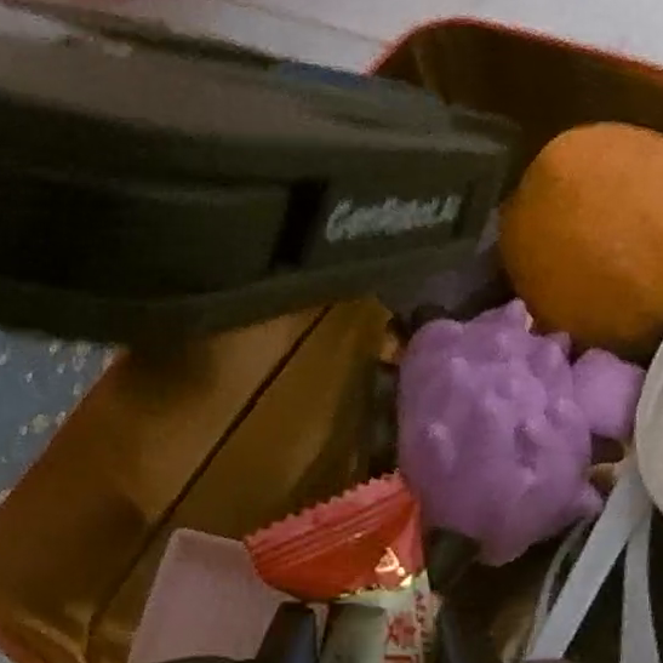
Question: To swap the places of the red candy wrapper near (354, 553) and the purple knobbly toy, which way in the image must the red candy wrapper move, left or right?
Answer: Right.

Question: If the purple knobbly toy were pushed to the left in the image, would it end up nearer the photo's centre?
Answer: Yes.

